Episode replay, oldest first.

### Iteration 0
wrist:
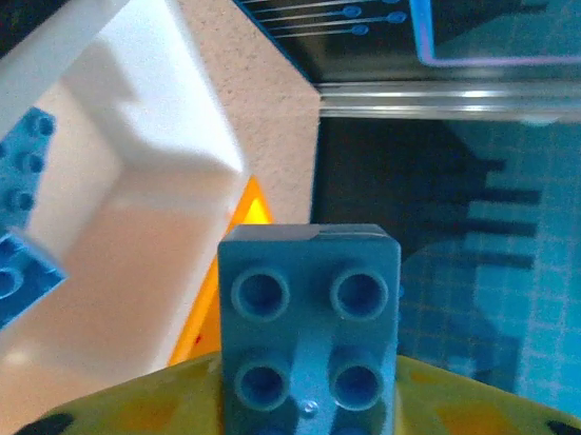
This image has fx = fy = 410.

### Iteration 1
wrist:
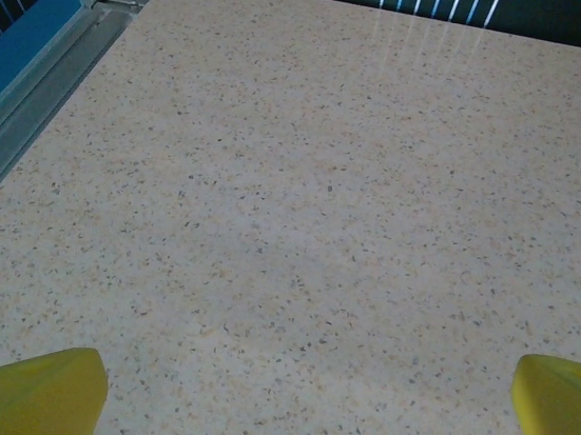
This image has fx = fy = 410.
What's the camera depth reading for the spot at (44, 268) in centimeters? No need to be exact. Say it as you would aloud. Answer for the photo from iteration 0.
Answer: fifteen centimetres
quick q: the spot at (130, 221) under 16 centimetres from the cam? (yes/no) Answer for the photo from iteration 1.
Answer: no
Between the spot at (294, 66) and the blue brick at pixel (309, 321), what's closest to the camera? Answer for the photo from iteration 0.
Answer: the blue brick at pixel (309, 321)
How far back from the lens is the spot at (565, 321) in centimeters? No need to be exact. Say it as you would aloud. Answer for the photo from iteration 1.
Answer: twenty-four centimetres
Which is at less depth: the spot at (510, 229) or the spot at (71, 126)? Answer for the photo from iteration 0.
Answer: the spot at (71, 126)
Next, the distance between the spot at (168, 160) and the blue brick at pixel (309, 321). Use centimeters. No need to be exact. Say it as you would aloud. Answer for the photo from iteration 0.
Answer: seventeen centimetres
